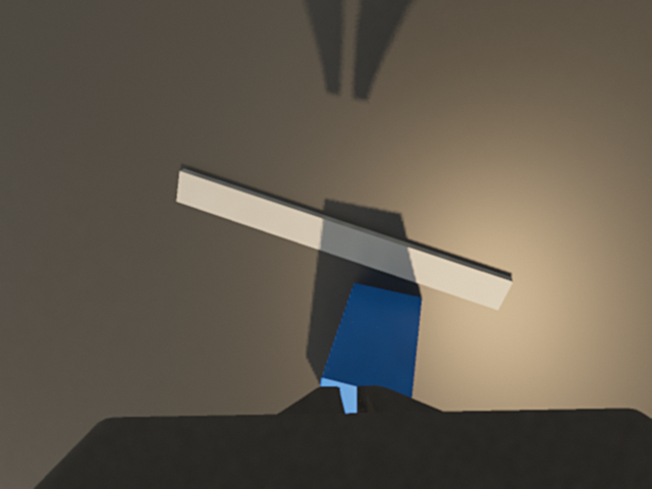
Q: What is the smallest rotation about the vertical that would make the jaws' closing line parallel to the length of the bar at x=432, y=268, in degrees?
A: 14
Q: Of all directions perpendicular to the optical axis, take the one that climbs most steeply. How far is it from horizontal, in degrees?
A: 30
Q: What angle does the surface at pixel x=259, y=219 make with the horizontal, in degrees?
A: 0
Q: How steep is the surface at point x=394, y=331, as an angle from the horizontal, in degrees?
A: 90
